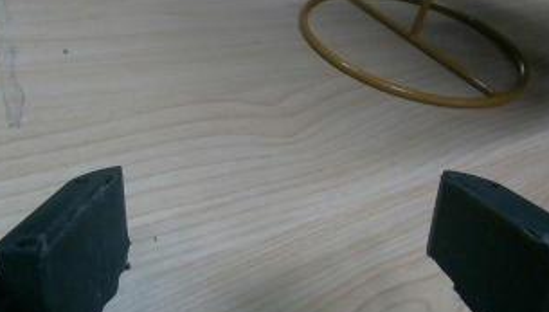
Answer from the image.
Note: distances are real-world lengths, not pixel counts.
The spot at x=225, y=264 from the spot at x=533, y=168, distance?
Roughly 17.0 cm.
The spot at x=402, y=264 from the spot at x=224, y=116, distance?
Roughly 10.7 cm.
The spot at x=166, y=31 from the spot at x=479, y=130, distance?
Roughly 19.7 cm.
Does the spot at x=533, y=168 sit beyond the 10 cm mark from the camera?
Yes.
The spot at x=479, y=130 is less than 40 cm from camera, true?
Yes.
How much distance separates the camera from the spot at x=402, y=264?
Around 15.2 cm.
